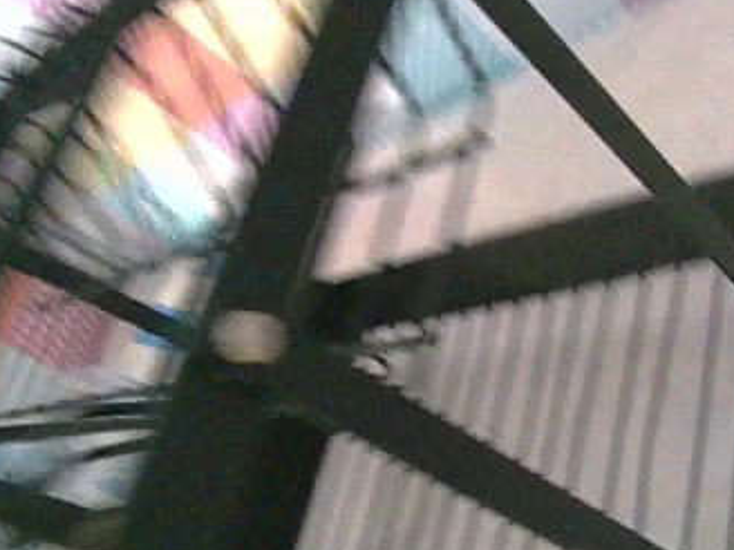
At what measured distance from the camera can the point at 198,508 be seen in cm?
12.7

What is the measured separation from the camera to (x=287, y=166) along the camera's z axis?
0.494ft

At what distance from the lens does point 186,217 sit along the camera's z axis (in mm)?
851

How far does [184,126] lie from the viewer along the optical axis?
0.740 m

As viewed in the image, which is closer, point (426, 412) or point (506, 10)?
point (426, 412)

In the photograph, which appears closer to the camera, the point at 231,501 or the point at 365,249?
the point at 231,501

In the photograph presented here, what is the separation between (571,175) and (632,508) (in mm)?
206

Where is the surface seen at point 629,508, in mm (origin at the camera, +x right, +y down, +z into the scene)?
(108, 96, 345)

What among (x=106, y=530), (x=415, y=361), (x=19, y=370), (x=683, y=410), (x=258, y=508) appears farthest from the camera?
(x=19, y=370)

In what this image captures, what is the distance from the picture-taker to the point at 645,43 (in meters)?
0.497

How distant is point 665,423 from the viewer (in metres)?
0.353

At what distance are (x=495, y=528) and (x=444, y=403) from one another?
0.092 m

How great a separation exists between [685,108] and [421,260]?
15.7 centimetres

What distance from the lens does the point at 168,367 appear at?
0.132m

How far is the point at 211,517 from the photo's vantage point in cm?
12.8

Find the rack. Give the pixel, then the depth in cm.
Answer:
(500, 477), 16.6 cm

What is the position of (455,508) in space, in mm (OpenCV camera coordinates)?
(42, 112, 413)

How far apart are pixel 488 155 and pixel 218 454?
44.9 centimetres
